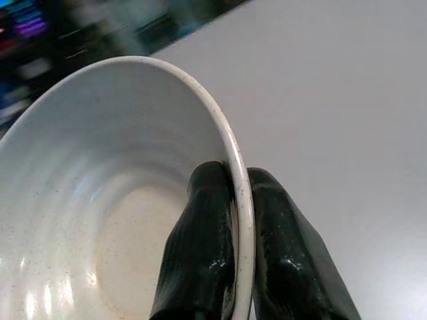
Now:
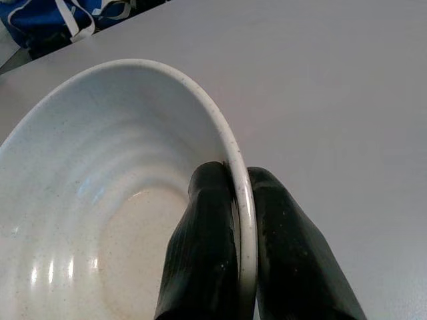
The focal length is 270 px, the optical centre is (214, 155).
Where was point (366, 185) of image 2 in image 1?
hidden
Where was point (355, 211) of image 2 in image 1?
hidden
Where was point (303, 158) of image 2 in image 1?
hidden
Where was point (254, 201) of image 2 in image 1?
on the gripper
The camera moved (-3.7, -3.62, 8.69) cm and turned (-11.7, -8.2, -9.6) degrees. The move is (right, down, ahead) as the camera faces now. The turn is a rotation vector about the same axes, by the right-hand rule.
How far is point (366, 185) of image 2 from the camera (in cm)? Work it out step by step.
Match in image 1: hidden, so can't triangulate
Depth by eye ≈ 15.3 cm
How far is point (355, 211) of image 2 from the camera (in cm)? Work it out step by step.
Match in image 1: hidden, so can't triangulate
Depth by eye ≈ 14.6 cm
